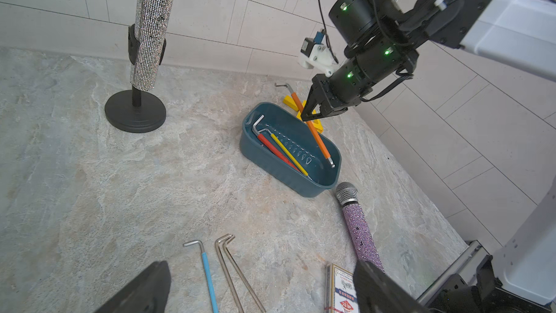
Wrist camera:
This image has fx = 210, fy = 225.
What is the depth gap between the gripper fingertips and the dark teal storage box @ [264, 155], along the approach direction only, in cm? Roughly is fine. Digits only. 32
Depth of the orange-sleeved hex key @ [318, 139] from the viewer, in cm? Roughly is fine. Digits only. 48
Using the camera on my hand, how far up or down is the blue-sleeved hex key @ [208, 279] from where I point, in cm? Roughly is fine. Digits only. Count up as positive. -20
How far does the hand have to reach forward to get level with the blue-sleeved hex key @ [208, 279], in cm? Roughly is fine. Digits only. 12
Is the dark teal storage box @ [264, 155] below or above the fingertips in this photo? above
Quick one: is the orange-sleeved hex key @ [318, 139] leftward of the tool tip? no
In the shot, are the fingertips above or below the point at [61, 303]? above
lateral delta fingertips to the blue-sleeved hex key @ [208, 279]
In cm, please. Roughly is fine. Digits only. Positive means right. -8
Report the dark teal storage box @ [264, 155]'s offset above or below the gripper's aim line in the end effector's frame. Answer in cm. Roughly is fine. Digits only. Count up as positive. -12
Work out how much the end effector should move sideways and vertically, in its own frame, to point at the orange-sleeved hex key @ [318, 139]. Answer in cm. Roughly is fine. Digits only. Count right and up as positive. 13, -11
